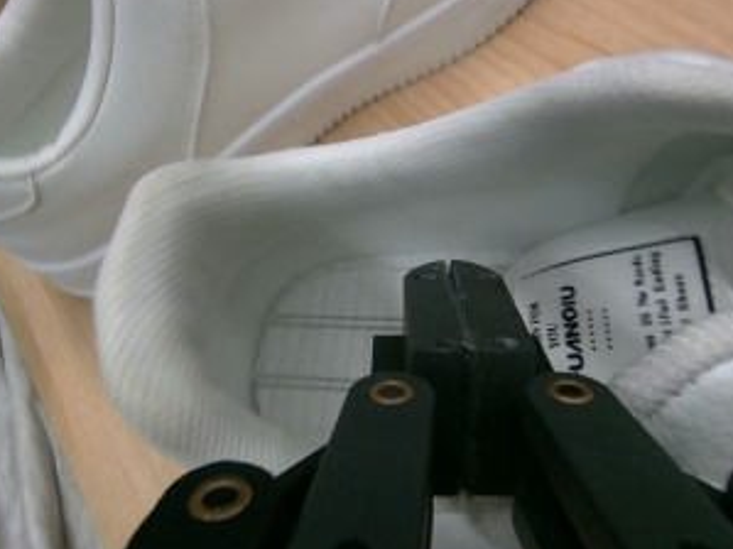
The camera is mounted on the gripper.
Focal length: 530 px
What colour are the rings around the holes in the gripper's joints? Brass or gold.
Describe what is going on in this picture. A closed gripper is held over the opening of a shoe, with the inside of the shoe and a printed label in view. Part of another shoe is behind it, and some grey fabric shows at the left edge. Everything rests on a light brown surface.
how far point (116, 116) from point (633, 128)
[centimetres] Leave out the unit. 13.7
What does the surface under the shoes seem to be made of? It seems to be made of wood, or something with a wood-grain finish.
Do you think point (491, 322) or the insole label at pixel (626, 295) is closer to the camera? point (491, 322)
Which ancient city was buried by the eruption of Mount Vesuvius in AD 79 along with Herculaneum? Pompeii was buried by that eruption.
Point (633, 128) is how far from the camera? [centimetres] Leave out the unit. 11.0
